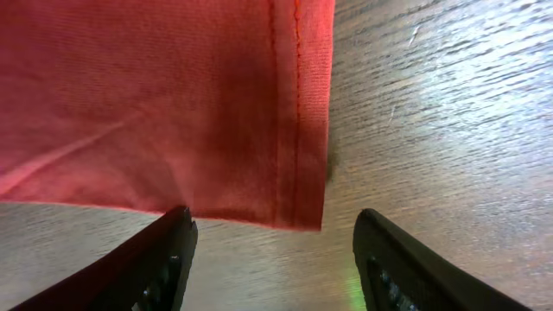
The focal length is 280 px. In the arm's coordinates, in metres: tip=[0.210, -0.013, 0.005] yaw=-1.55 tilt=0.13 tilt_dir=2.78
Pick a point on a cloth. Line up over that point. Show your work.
Cloth: pixel (164, 98)
Where the gripper would land: (276, 211)
Offset right in the picture ≈ -0.034 m
Offset up in the picture ≈ 0.049 m
Picture right, in the arm's axes = (cos(yaw), sin(yaw)) = (cos(-1.55), sin(-1.55)) = (0.021, -1.000)
Picture up, in the arm's axes = (-sin(yaw), cos(yaw)) = (1.000, 0.021)
Move = offset right * picture right + offset up * picture up = -0.034 * (0.021, -1.000) + 0.049 * (1.000, 0.021) = (0.048, 0.035) m
New position = tip + move = (0.210, -0.013) + (0.048, 0.035) = (0.258, 0.022) m
Distance to move = sqrt(0.048^2 + 0.035^2) = 0.059 m
Lined up to begin with (within 0.02 m)? 0.059 >= 0.02, so no
